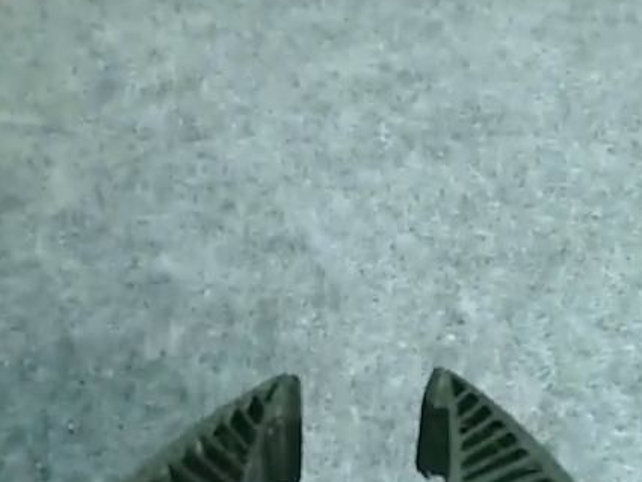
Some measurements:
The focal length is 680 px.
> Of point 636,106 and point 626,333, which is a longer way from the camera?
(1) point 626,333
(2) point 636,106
(2)
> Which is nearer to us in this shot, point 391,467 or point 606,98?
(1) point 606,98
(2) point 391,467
(2)
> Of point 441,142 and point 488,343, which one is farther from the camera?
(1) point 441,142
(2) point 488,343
(1)
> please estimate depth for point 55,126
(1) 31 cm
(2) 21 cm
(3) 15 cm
(2)
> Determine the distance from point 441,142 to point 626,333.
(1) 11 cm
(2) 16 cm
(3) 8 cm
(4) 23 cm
(3)
